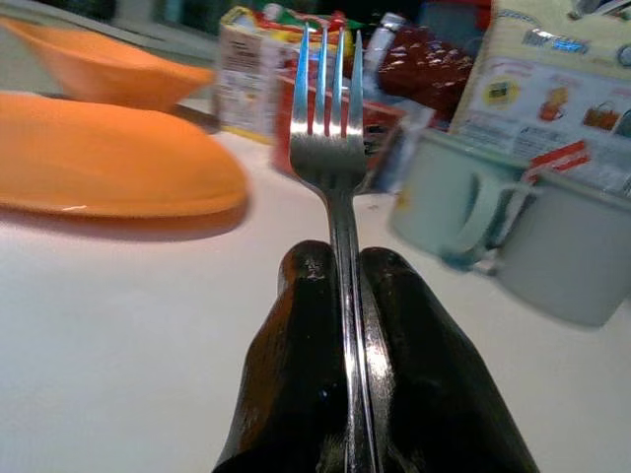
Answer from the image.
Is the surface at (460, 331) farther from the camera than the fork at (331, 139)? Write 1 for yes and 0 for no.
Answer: 0
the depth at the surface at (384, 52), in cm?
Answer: 41.4 centimetres or so.
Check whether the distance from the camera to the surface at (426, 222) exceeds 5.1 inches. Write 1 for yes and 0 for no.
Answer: 1
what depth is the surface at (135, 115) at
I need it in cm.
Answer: Maybe 35.8 centimetres.
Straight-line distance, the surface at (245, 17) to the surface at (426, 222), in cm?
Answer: It comes to 34.4 centimetres.
